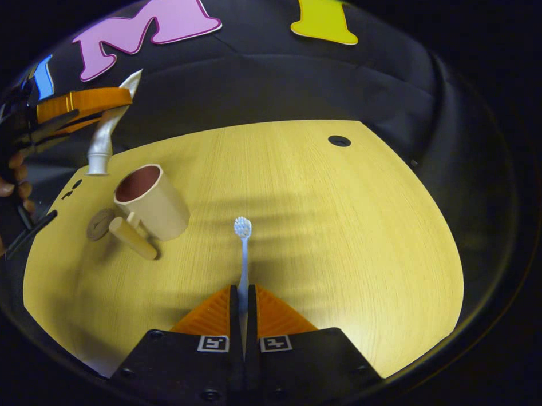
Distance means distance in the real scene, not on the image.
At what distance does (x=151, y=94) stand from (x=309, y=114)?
41.7 cm

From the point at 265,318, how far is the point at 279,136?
0.41 m

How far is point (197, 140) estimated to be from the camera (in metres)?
0.43

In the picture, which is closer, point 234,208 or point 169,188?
point 169,188

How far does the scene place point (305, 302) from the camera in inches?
6.93

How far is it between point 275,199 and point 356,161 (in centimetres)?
19.8

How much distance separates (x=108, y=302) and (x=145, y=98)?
506 mm

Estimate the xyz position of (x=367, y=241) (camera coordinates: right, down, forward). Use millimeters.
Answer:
(134, 57, 223)

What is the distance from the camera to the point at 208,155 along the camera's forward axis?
1.249 ft

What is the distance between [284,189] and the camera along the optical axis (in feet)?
0.96

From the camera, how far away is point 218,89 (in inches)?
13.62

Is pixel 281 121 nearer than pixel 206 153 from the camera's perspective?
No

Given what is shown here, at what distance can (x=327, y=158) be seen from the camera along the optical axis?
0.35 metres

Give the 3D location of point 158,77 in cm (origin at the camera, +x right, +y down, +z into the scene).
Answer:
(-23.8, -33.6, 26.6)

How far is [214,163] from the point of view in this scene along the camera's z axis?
35.9 centimetres

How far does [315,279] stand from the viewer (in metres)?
0.19

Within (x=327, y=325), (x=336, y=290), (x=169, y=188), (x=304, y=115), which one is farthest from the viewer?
(x=304, y=115)

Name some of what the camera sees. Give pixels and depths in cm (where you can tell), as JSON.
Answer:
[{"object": "round brown coaster", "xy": [101, 223], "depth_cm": 26.0}, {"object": "yellow wooden desktop", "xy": [360, 236], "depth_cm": 22.9}, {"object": "white squeezable toothpaste tube", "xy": [102, 142]}, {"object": "beige handled cup", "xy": [152, 202], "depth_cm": 18.0}, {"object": "slim pale-blue toothbrush", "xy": [245, 259]}]
